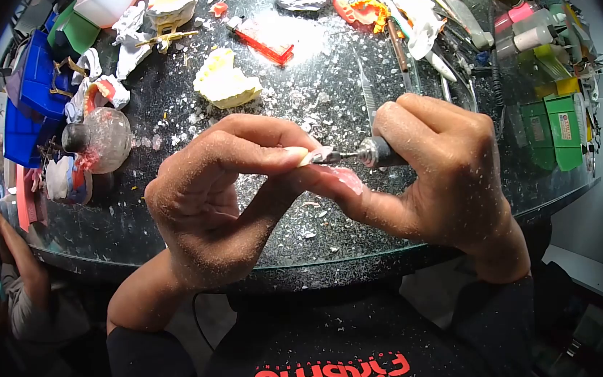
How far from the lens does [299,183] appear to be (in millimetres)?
109

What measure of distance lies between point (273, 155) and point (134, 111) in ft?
0.747

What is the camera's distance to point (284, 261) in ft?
0.740

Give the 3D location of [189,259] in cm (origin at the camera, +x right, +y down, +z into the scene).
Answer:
(-5.9, 3.7, 10.2)

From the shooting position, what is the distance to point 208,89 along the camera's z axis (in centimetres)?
18.3

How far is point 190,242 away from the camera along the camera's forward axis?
9.8 cm

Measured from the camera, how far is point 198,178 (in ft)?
0.287

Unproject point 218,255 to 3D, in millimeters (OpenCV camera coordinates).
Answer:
(-43, 34, 104)

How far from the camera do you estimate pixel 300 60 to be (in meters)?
0.205

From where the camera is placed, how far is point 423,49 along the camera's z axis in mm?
184

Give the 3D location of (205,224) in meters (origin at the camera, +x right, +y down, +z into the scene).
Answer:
(-0.050, 0.018, 0.107)

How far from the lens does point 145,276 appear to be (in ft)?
0.494

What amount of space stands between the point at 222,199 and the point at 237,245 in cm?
4.9

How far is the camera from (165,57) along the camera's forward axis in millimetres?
193
